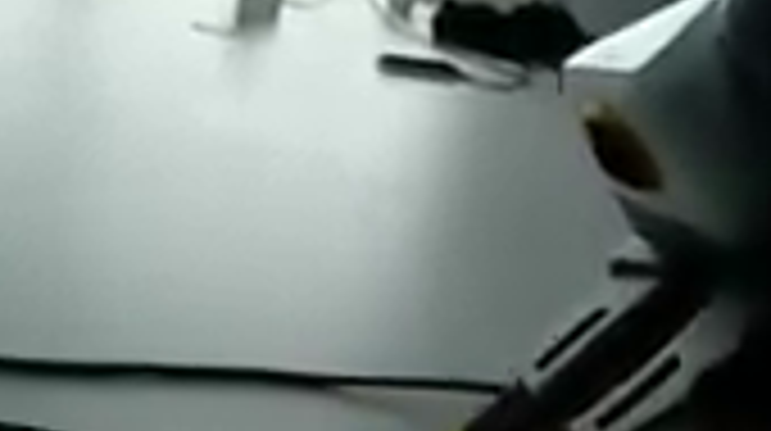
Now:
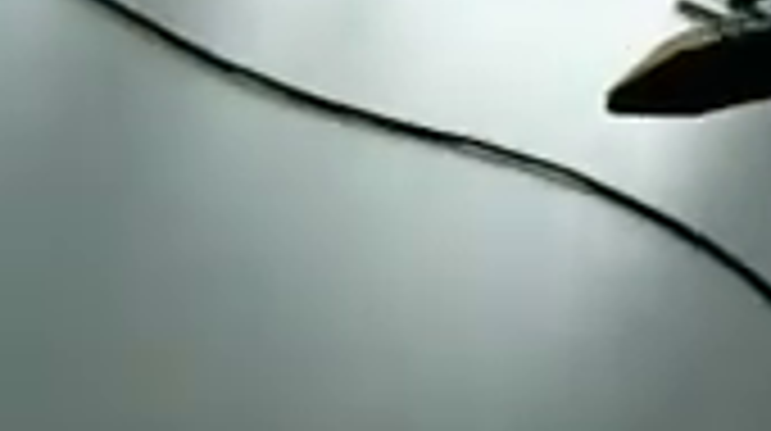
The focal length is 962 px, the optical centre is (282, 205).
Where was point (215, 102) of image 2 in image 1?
out of view
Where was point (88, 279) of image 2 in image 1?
out of view
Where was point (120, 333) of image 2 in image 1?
out of view
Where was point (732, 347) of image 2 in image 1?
out of view
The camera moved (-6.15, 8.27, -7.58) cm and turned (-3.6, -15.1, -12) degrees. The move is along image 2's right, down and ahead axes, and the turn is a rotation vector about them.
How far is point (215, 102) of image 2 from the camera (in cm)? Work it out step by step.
Match in image 1: out of view, so can't triangulate
Estimated depth ~ 57.1 cm
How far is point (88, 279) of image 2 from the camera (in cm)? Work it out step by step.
Match in image 1: out of view, so can't triangulate
Estimated depth ~ 38.8 cm
